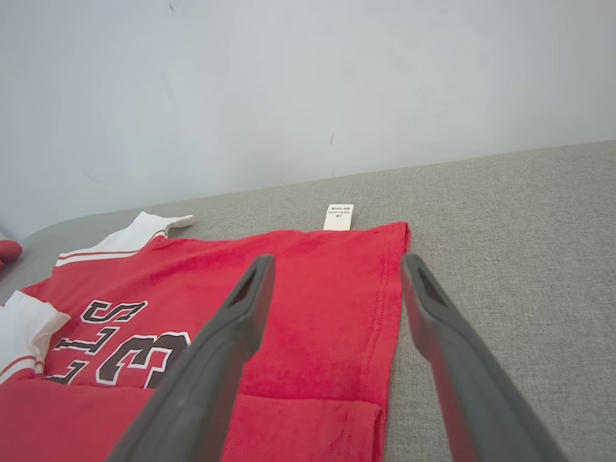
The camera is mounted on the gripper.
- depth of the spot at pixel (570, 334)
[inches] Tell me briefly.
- Its depth is about 6.2 inches.
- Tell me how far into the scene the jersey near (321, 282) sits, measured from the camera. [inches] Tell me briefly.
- 9.5 inches from the camera.
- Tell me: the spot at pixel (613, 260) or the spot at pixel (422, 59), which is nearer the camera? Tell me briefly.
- The closer one is the spot at pixel (613, 260).
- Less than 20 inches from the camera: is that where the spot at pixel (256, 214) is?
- Yep
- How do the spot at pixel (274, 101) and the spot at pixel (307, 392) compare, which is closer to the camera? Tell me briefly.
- The spot at pixel (307, 392) is closer to the camera.
